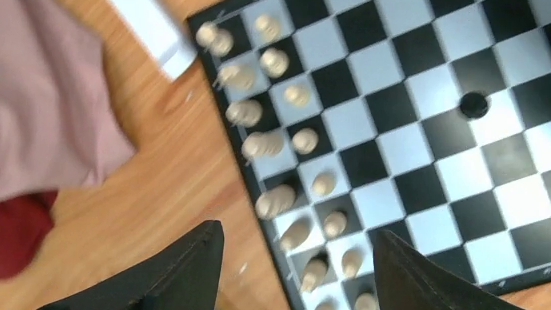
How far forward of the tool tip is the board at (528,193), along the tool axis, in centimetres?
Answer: 10.9
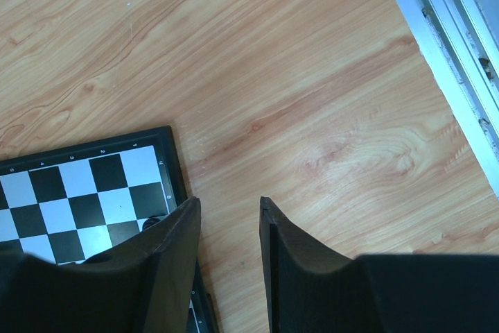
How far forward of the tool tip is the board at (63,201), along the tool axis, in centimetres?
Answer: 7.3
